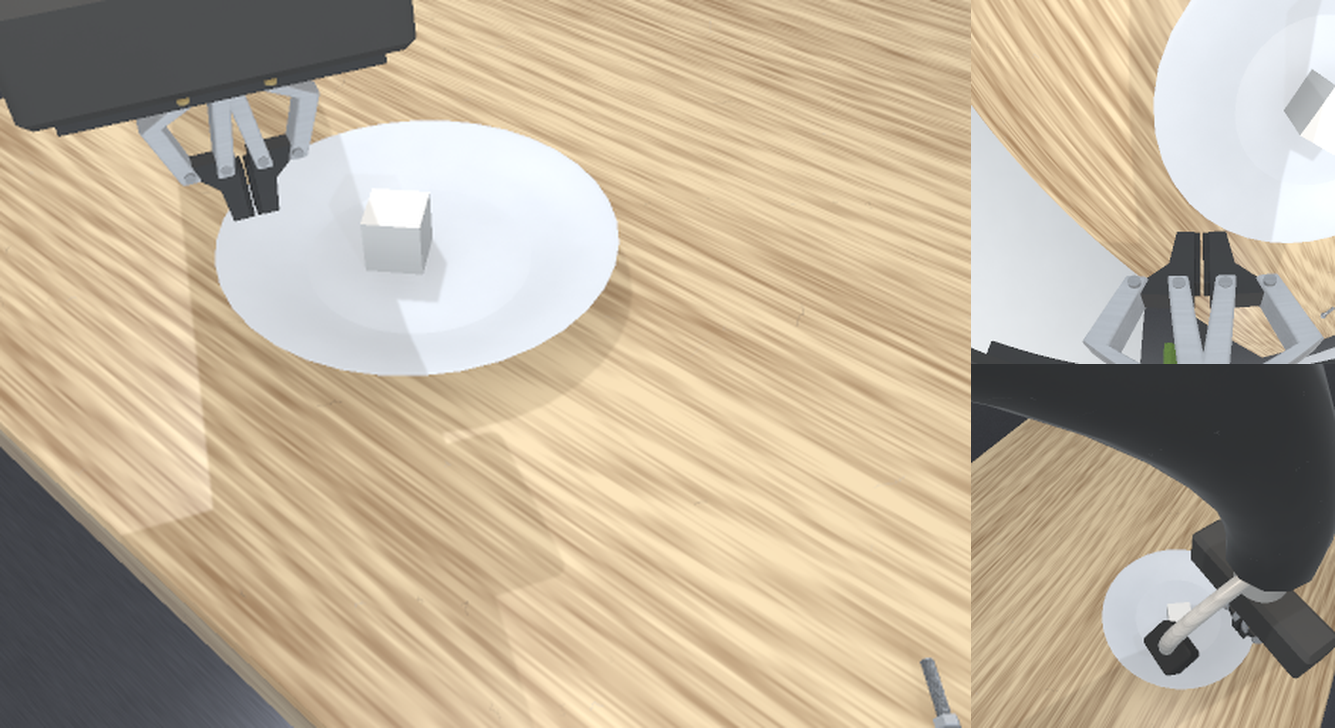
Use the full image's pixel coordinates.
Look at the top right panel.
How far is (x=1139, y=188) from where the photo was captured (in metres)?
0.199

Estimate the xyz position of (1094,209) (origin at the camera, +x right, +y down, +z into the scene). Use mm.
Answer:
(-46, 22, 218)

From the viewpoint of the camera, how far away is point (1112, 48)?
141 millimetres

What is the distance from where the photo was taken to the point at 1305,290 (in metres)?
0.276

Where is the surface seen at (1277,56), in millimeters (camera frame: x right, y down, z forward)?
(63, -66, 127)

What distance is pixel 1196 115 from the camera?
0.480ft

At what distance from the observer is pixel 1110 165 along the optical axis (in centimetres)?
18.9

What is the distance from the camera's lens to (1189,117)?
0.146 meters

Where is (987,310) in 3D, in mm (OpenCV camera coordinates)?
(-277, 209, 381)

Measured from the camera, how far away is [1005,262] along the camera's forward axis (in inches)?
17.94

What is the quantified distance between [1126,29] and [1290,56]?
0.289 feet

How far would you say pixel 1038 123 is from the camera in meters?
0.175

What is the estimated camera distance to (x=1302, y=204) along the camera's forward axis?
0.596 feet
